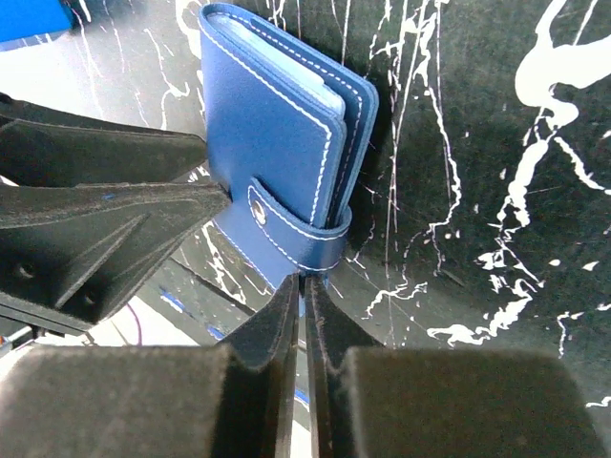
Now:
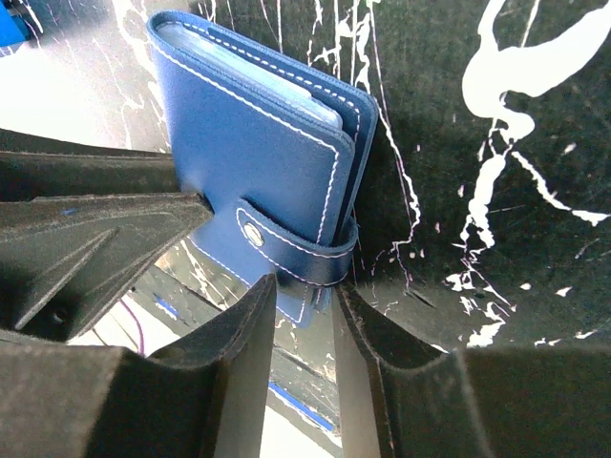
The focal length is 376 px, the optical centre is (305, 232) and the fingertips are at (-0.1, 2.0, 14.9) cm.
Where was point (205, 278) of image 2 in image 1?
[223, 267]
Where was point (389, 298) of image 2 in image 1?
[418, 279]
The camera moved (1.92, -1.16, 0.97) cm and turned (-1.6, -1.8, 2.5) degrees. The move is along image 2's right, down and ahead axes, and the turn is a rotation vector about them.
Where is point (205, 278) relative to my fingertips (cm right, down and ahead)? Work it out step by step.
In image 1: (223, 267)
Lens distortion: small
Corrected for the turn = (223, 267) rotated by (1.6, 1.8, -2.5) degrees = (237, 260)
Disparity in x = 237 − 205 = 32 px
Pixels from centre = 237 − 305 = -68 px
Depth = (focal length × move right − pixels from centre × move ahead) ÷ disparity = (376 × 1.92 − (-68) × 0.97) ÷ 32 = (721.92 − (-65.96)) ÷ 32 = 787.88 ÷ 32 = 24.6 cm
Right of the camera = (x − centre x) × depth ÷ focal length = (205 − 305) × 24.6 ÷ 376 = -6.5 cm
Down from the camera = (y − centre y) × depth ÷ focal length = (278 − 232) × 24.6 ÷ 376 = 3.0 cm
From the fingertips = (right, down, depth) − fingertips = (-6.5, 3.0, 24.6) − (-0.1, 2.0, 14.9) = (-6.4, 1.0, 9.7) cm
Between the fingers? no
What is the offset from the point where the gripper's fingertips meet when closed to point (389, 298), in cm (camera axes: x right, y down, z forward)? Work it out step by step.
In image 1: (418, 279)
Lens distortion: small
Corrected for the turn = (418, 279) rotated by (1.6, 1.8, -2.5) degrees = (432, 264)
Disparity in x = 432 − 389 = 43 px
Pixels from centre = 432 − 305 = 127 px
Depth = (focal length × move right − pixels from centre × move ahead) ÷ disparity = (376 × 1.92 − 127 × 0.97) ÷ 43 = (721.92 − 123.19) ÷ 43 = 598.73 ÷ 43 = 13.9 cm
Right of the camera = (x − centre x) × depth ÷ focal length = (389 − 305) × 13.9 ÷ 376 = 3.1 cm
Down from the camera = (y − centre y) × depth ÷ focal length = (298 − 232) × 13.9 ÷ 376 = 2.4 cm
From the fingertips = (right, down, depth) − fingertips = (3.1, 2.4, 13.9) − (-0.1, 2.0, 14.9) = (3.2, 0.4, -1.0) cm
Between the fingers? maybe
